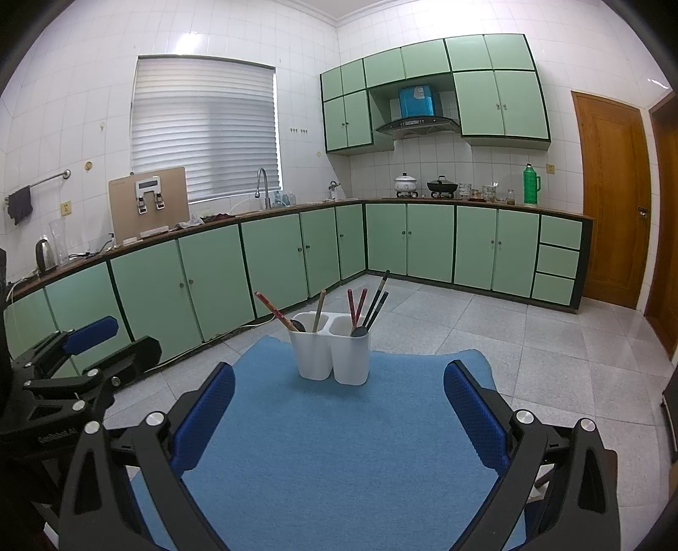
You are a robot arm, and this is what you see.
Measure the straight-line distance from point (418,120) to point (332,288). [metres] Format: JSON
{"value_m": 1.77}
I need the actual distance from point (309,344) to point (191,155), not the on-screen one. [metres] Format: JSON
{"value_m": 2.00}
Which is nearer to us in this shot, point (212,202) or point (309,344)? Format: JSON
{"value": "point (309,344)"}
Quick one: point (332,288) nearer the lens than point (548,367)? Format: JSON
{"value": false}
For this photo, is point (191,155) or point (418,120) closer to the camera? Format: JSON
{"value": "point (191,155)"}
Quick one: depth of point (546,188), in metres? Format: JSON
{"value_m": 1.72}
